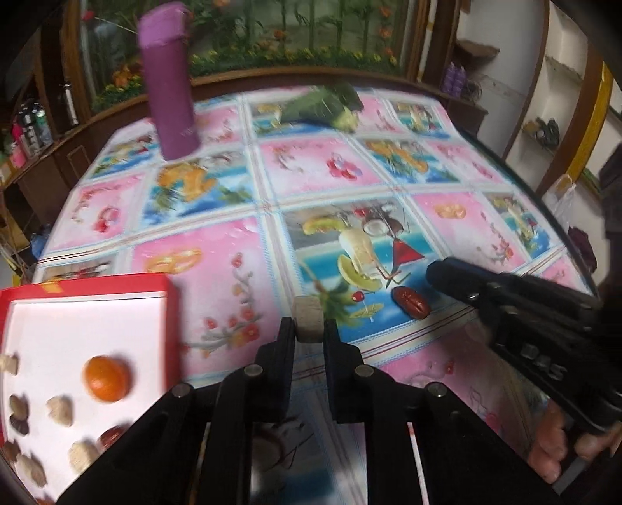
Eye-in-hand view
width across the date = 1.7 cm.
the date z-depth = 15.6 cm.
